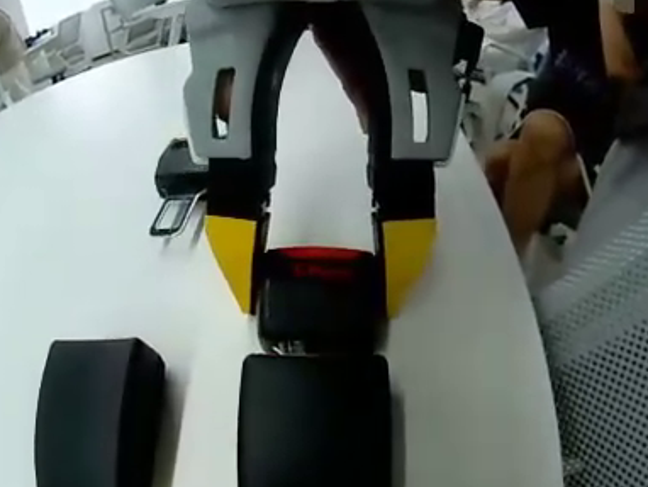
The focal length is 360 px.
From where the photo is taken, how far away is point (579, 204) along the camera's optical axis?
0.80m

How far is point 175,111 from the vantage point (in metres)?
0.32

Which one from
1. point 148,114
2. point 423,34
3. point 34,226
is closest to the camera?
point 423,34

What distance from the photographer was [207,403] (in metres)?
0.14

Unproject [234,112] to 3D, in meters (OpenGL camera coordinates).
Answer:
(-0.034, 0.053, -0.133)

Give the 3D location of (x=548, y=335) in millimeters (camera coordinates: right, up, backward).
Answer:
(125, -43, -167)

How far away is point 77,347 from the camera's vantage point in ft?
0.39

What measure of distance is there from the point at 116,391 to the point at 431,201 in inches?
5.62

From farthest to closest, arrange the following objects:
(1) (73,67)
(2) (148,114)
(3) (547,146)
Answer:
(1) (73,67) > (3) (547,146) > (2) (148,114)

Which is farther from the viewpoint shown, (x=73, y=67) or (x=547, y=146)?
(x=73, y=67)

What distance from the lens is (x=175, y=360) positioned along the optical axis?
14.8 centimetres

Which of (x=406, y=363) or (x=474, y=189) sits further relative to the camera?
(x=474, y=189)

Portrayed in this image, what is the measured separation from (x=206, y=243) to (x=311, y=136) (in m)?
0.12

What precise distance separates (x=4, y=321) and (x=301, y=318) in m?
0.20

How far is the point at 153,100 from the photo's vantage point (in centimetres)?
34.5

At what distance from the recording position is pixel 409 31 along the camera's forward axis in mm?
113

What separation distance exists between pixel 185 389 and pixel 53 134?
0.38m

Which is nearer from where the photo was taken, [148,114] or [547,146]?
[148,114]

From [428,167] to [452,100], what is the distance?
2.9cm

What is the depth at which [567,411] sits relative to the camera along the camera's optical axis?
143 millimetres

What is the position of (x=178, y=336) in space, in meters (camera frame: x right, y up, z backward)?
(-0.069, -0.042, -0.157)

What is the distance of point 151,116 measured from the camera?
316mm
